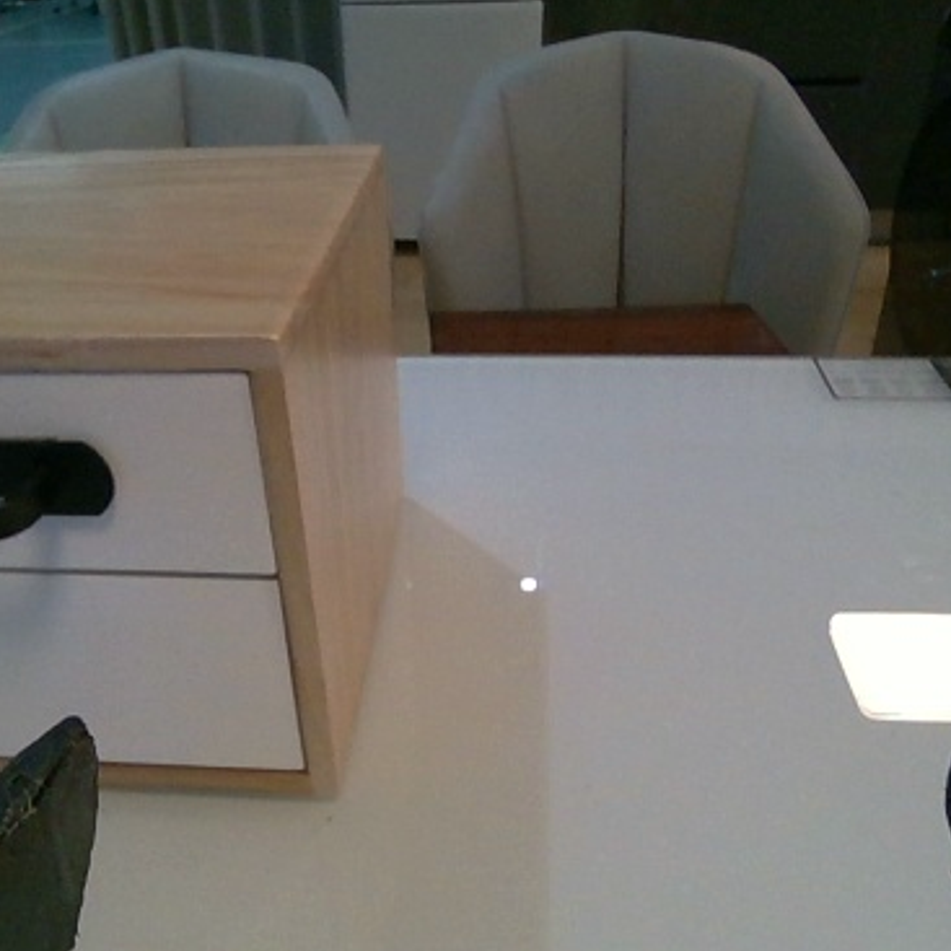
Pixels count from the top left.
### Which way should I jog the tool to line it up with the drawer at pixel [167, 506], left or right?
Left, I think.

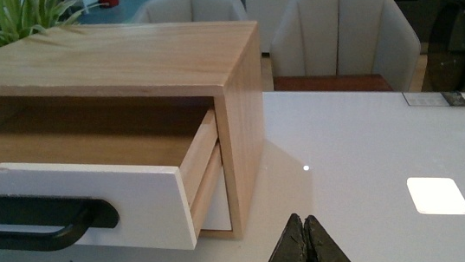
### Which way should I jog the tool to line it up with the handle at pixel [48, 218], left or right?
Left, I think.

